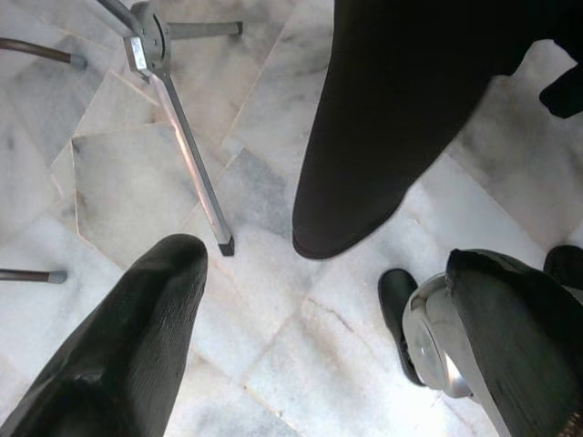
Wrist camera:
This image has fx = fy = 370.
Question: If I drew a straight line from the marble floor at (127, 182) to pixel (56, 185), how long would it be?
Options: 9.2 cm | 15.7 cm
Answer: 15.7 cm

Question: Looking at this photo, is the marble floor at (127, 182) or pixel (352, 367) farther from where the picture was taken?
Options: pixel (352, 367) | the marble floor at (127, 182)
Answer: the marble floor at (127, 182)

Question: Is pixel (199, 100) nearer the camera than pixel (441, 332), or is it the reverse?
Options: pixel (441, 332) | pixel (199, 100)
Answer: pixel (441, 332)

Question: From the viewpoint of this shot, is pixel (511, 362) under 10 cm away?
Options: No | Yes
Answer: Yes

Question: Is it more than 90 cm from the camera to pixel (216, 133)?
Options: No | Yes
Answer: No

